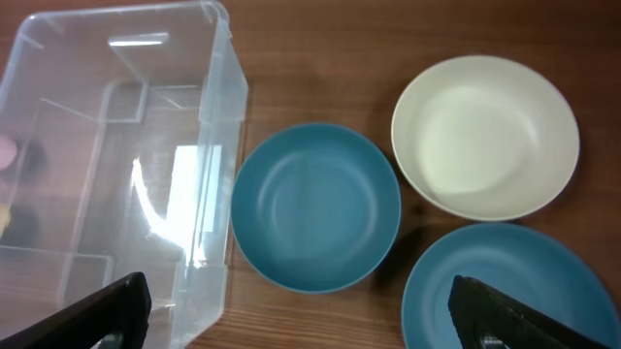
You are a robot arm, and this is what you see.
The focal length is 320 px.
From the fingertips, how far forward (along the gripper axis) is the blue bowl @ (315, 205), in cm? 28.9
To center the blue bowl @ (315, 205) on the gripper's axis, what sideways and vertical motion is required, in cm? right by 0.9; down by 13.9
